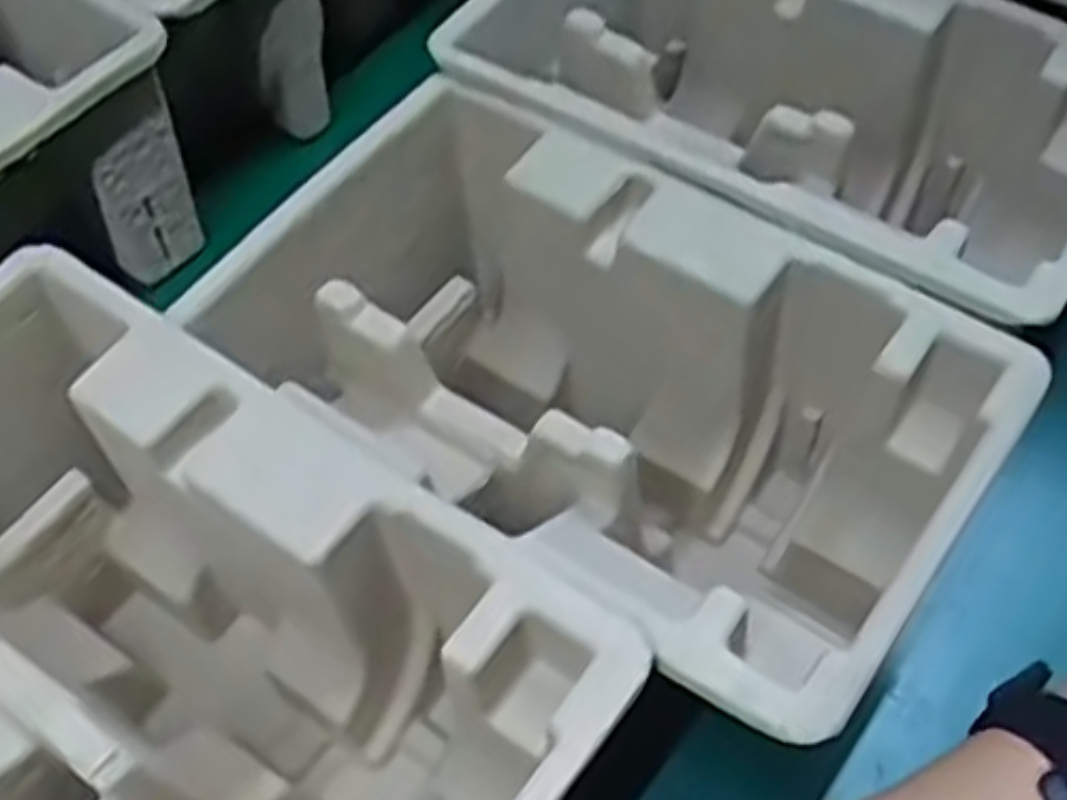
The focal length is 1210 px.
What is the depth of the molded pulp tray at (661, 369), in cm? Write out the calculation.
Opposite edges: (290, 197), (932, 579)
Actual span ~ 24.0 cm
Span in the image = sqrt((932 - 290)**2 + (579 - 197)**2) = 747 px
Distance from the camera = focal length * actual span / span in the image = 1210 * 24.0 / 747 = 38.9 cm
